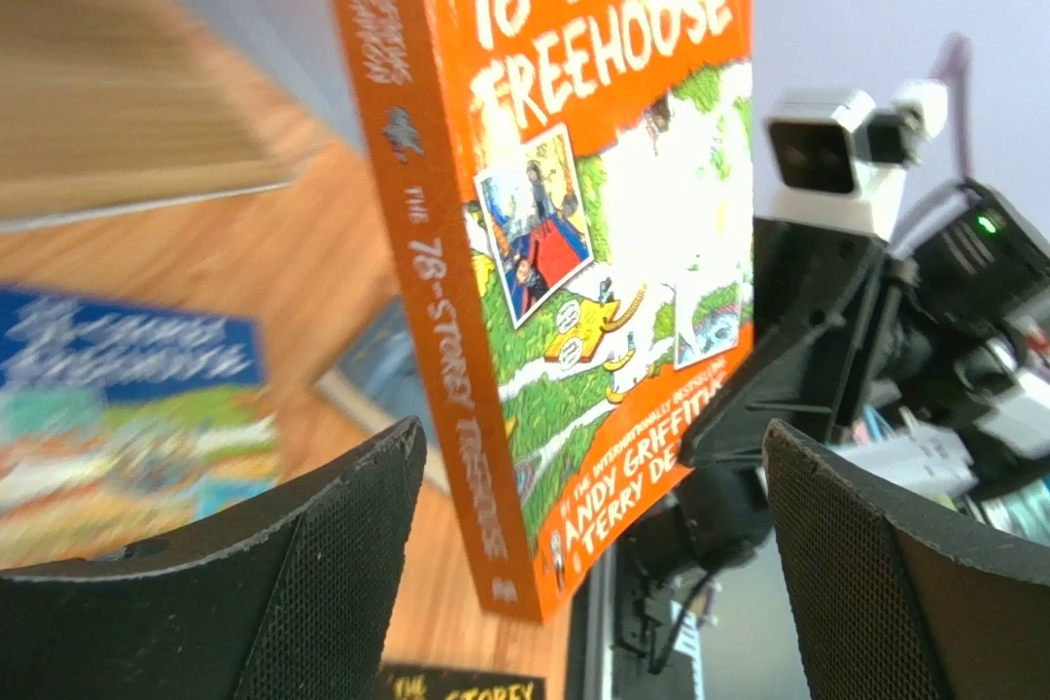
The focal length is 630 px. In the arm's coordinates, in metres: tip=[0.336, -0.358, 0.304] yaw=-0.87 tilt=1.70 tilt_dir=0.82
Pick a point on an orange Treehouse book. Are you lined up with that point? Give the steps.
Orange Treehouse book: pixel (554, 110)
Going straight down, the gripper lands at: (511, 496)
Offset right in the image ~ -0.048 m, ignoring height (the point only appears right of the landing spot because of the viewpoint)
Offset up in the image ~ 0.044 m
Image right, in the arm's axes = (cos(yaw), sin(yaw)) = (cos(-0.87), sin(-0.87)) = (0.645, -0.764)
Image up, in the arm's axes = (-sin(yaw), cos(yaw)) = (0.764, 0.645)
Move = offset right * image right + offset up * image up = -0.048 * (0.645, -0.764) + 0.044 * (0.764, 0.645) = (0.003, 0.065) m
New position = tip + move = (0.336, -0.358) + (0.003, 0.065) = (0.339, -0.293) m
Distance to move = sqrt(0.003**2 + 0.065**2) = 0.065 m
Lined up (within 0.02 m)? 0.065 >= 0.02, so no
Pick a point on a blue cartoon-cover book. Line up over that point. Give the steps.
Blue cartoon-cover book: pixel (126, 416)
Going straight down, the gripper lands at: (511, 496)
Offset right in the image ~ -0.097 m
Offset up in the image ~ 0.126 m
Image right, in the arm's axes = (cos(yaw), sin(yaw)) = (cos(-0.87), sin(-0.87)) = (0.645, -0.764)
Image up, in the arm's axes = (-sin(yaw), cos(yaw)) = (0.764, 0.645)
Move = offset right * image right + offset up * image up = -0.097 * (0.645, -0.764) + 0.126 * (0.764, 0.645) = (0.034, 0.155) m
New position = tip + move = (0.336, -0.358) + (0.034, 0.155) = (0.370, -0.203) m
Distance to move = sqrt(0.034**2 + 0.155**2) = 0.159 m
Already lined up (within 0.02 m)? 0.159 >= 0.02, so no
